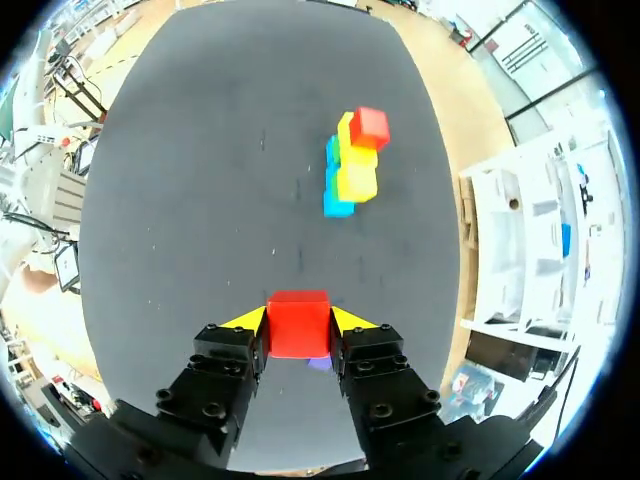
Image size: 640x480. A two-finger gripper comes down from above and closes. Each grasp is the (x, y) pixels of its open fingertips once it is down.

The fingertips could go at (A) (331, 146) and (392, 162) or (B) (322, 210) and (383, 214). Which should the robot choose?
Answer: A

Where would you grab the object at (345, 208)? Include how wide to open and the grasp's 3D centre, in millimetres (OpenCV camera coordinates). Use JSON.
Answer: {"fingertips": [[331, 126], [389, 149]], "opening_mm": 68, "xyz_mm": [57, -99, 198]}

